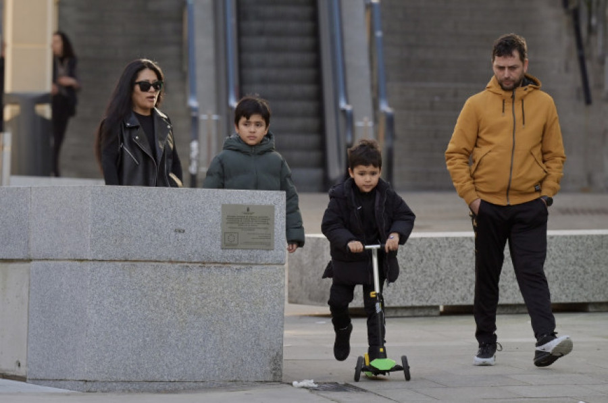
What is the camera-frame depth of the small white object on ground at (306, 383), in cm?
1346.1
